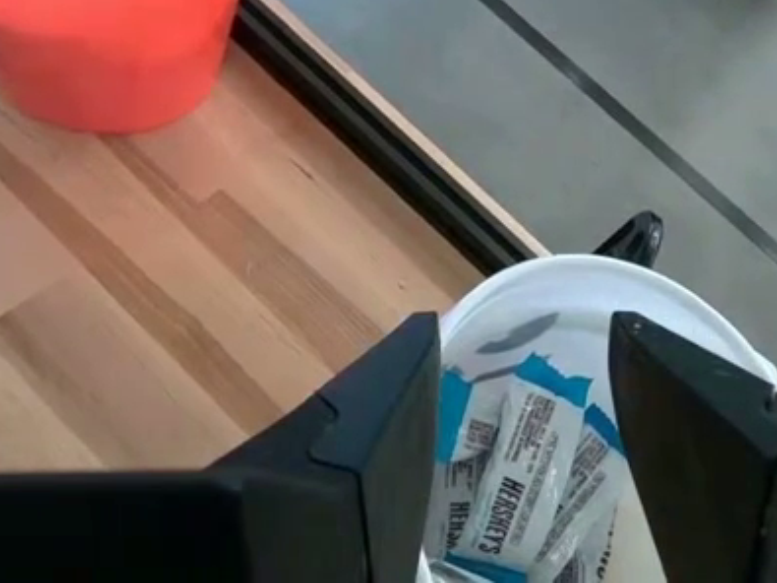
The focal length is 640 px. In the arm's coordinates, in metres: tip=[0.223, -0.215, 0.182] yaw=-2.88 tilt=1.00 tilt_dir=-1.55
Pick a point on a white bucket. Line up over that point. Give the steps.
White bucket: pixel (697, 318)
Spot straight below the gripper: (339, 523)
Gap right in the picture ≈ 0.106 m
Gap up in the picture ≈ 0.060 m
Picture right, in the arm's axes = (cos(yaw), sin(yaw)) = (cos(-2.88), sin(-2.88)) = (-0.966, -0.259)
Picture up, in the arm's axes = (-sin(yaw), cos(yaw)) = (0.259, -0.966)
Move = gap right × picture right + gap up × picture up = 0.106 × (-0.966, -0.259) + 0.060 × (0.259, -0.966) = (-0.087, -0.085) m
Goal = tip + move = (0.223, -0.215) + (-0.087, -0.085) = (0.136, -0.300) m
Length of the move = √((-0.087)² + (-0.085)²) = 0.122 m
Lined up before moving (within 0.02 m)? 0.122 ≥ 0.02, so no
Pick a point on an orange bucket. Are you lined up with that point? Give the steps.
Orange bucket: pixel (89, 12)
Spot straight below the gripper: (339, 523)
Gap right in the picture ≈ -0.128 m
Gap up in the picture ≈ 0.150 m
Picture right, in the arm's axes = (cos(yaw), sin(yaw)) = (cos(-2.88), sin(-2.88)) = (-0.966, -0.259)
Picture up, in the arm's axes = (-sin(yaw), cos(yaw)) = (0.259, -0.966)
Move = gap right × picture right + gap up × picture up = -0.128 × (-0.966, -0.259) + 0.150 × (0.259, -0.966) = (0.162, -0.112) m
Goal = tip + move = (0.223, -0.215) + (0.162, -0.112) = (0.385, -0.327) m
Length of the move = √(0.162² + (-0.112)²) = 0.197 m
Lined up (within 0.02 m)? 0.197 ≥ 0.02, so no
